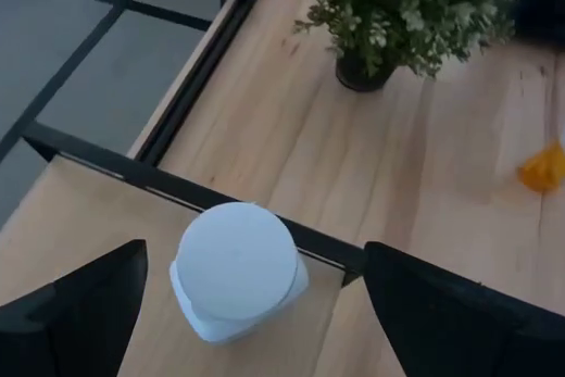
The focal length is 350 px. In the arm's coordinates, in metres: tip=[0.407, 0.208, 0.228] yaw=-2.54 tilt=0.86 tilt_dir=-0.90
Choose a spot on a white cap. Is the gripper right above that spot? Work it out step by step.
White cap: pixel (236, 260)
Where the gripper would land: (263, 261)
Error right in the image ≈ -0.009 m
Error up in the image ≈ 0.000 m
Image right, in the arm's axes = (cos(yaw), sin(yaw)) = (cos(-2.54), sin(-2.54)) = (-0.824, -0.566)
Image up, in the arm's axes = (-sin(yaw), cos(yaw)) = (0.566, -0.824)
Move = error right · image right + error up · image up = -0.009 · (-0.824, -0.566) + 0.000 · (0.566, -0.824) = (0.007, 0.005) m
Target = tip + move = (0.407, 0.208) + (0.007, 0.005) = (0.414, 0.213) m
Length of the move = √(0.007² + 0.005²) = 0.009 m
Lined up (within 0.02 m)? 0.009 < 0.02, so yes
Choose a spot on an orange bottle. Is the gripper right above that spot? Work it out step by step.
Orange bottle: pixel (548, 167)
Where the gripper would land: (263, 261)
Error right in the image ≈ 0.280 m
Error up in the image ≈ 0.153 m
Image right, in the arm's axes = (cos(yaw), sin(yaw)) = (cos(-2.54), sin(-2.54)) = (-0.824, -0.566)
Image up, in the arm's axes = (-sin(yaw), cos(yaw)) = (0.566, -0.824)
Move = error right · image right + error up · image up = 0.280 · (-0.824, -0.566) + 0.153 · (0.566, -0.824) = (-0.144, -0.285) m
Target = tip + move = (0.407, 0.208) + (-0.144, -0.285) = (0.263, -0.077) m
Length of the move = √((-0.144)² + (-0.285)²) = 0.319 m
Lined up (within 0.02 m)? 0.319 ≥ 0.02, so no
